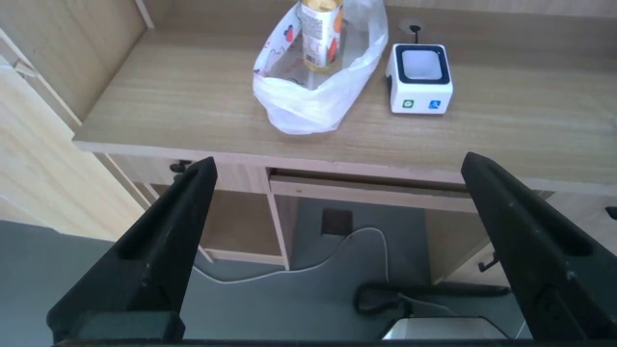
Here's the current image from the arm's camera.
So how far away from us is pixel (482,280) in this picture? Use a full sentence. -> Seen from the camera, pixel (482,280) lies at a depth of 0.974 m.
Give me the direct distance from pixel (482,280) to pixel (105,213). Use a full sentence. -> The real-world distance between pixel (482,280) and pixel (105,213) is approximately 1.131 m.
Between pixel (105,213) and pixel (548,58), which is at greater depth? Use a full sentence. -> Ranking pixel (105,213) and pixel (548,58) by depth, the farther comes out as pixel (105,213).
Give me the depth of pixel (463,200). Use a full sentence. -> Pixel (463,200) has a depth from the camera of 0.582 m.
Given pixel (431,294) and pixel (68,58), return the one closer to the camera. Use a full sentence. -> Of pixel (431,294) and pixel (68,58), the one in front from the camera's view is pixel (68,58).
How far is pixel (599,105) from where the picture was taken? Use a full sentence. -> From the look of it, pixel (599,105) is 0.581 m from the camera.
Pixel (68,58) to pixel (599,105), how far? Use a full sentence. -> The estimated distance from pixel (599,105) to pixel (68,58) is 0.949 m.
